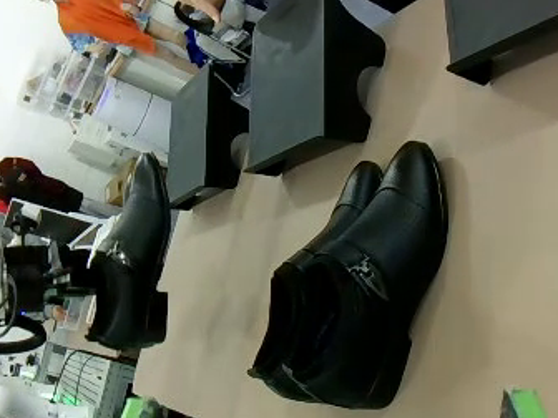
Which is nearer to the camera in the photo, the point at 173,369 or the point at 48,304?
the point at 48,304

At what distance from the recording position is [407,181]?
22.80 inches

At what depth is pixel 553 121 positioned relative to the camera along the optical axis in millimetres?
484

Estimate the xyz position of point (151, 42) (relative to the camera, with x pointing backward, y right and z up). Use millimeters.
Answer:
(-4977, -1099, 1443)

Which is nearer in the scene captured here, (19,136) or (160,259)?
(160,259)

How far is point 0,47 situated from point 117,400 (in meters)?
4.351

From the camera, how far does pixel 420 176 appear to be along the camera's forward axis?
57.4cm

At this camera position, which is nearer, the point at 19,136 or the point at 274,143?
the point at 274,143

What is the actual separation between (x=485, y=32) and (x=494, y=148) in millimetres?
113

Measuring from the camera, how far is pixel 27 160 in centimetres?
511.4

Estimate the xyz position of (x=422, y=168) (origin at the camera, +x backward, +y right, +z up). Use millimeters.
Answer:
(-577, 140, 41)

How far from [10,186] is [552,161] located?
510.9 cm

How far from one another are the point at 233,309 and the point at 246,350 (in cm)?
10.1

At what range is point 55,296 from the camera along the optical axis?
80.1 cm

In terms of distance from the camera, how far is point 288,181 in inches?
35.97

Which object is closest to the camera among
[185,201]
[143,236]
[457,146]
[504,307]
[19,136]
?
[504,307]

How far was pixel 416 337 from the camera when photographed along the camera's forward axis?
54.1 cm

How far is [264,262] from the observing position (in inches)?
34.70

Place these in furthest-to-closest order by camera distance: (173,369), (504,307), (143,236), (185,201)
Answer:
1. (185,201)
2. (173,369)
3. (143,236)
4. (504,307)

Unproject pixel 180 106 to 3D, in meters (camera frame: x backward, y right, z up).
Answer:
(-1.295, -0.217, 0.225)

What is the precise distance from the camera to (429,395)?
1.634 feet

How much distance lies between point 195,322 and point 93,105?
185.87 inches

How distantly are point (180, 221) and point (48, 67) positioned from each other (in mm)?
4743
